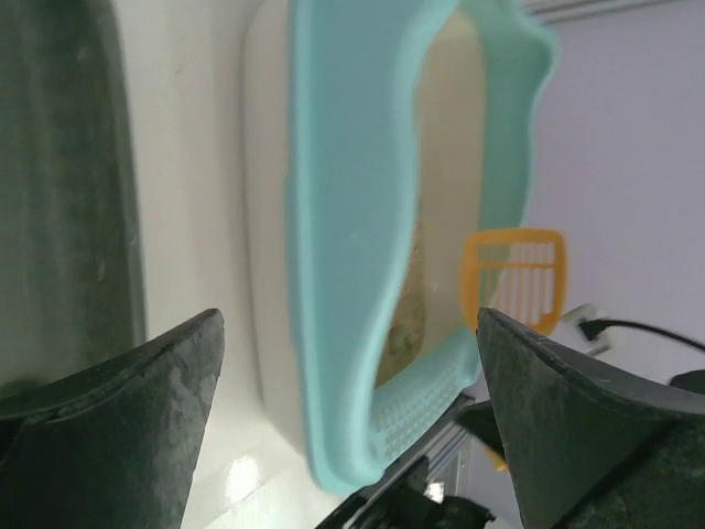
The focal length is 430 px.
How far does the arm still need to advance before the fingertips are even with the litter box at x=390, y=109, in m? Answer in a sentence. Moving straight along its axis, the tool tip reaches the level of the litter box at x=390, y=109 after 0.159m.
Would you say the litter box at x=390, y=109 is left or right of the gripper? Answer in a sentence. The litter box at x=390, y=109 is positioned to the gripper's right.
